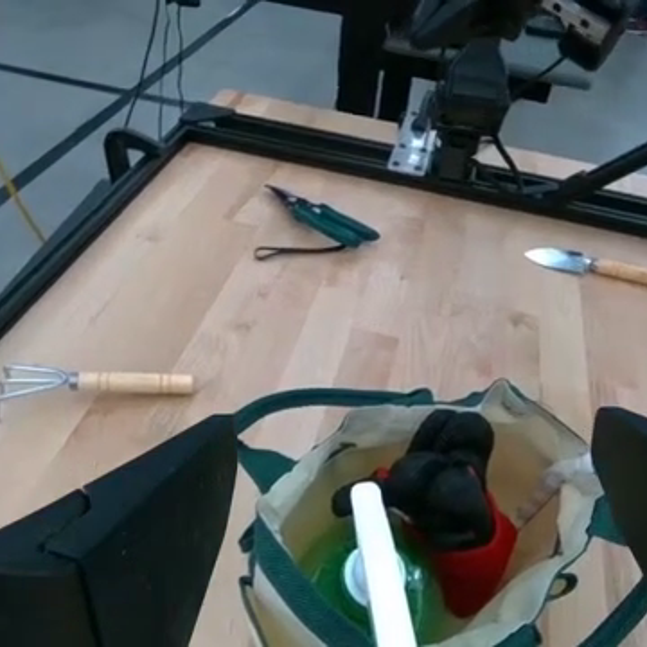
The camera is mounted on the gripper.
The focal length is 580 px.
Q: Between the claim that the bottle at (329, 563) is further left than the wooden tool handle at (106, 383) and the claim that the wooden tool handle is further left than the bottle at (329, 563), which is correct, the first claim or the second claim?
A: the second claim
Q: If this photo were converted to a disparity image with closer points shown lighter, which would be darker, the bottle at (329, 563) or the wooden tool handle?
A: the wooden tool handle
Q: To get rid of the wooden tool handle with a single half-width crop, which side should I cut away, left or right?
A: left
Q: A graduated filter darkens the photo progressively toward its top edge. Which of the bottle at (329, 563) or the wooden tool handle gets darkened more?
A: the wooden tool handle
